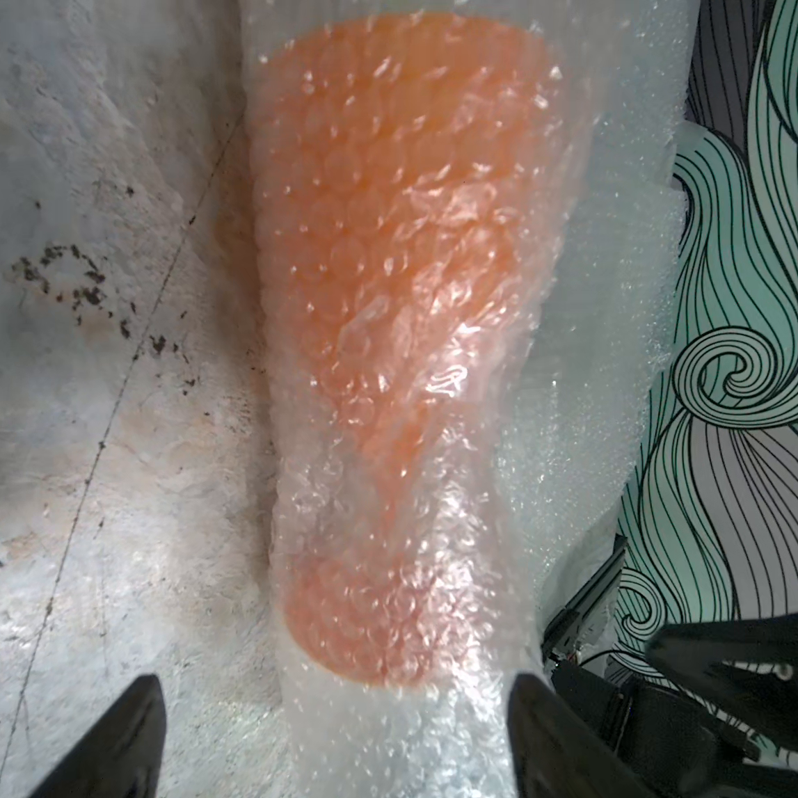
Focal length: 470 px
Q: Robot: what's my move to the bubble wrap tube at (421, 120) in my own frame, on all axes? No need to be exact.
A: 2 centimetres right, then 10 centimetres up, then 6 centimetres forward
